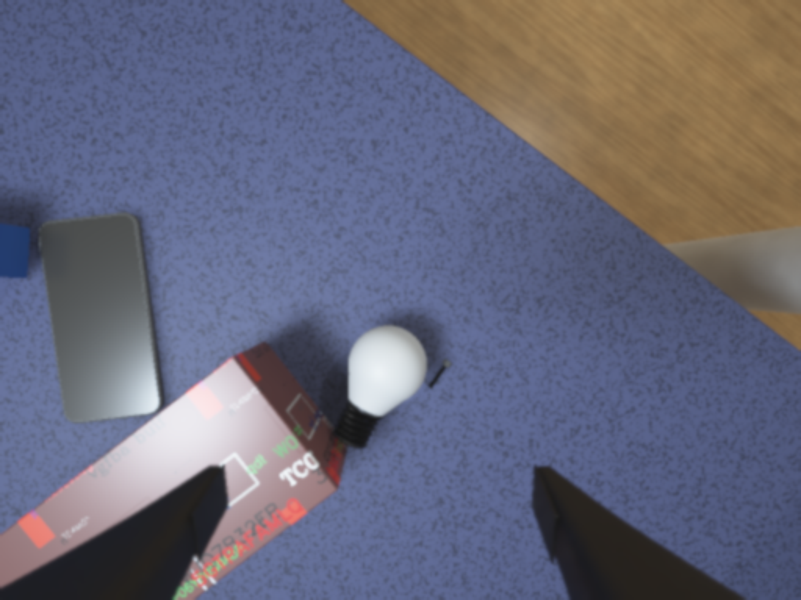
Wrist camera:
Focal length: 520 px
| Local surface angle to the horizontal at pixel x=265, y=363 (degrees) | 90 |
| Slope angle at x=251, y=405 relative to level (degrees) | 0 |
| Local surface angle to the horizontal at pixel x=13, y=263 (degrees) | 90 |
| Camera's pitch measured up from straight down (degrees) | 2 |
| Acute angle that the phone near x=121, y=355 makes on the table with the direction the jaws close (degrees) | 83 |
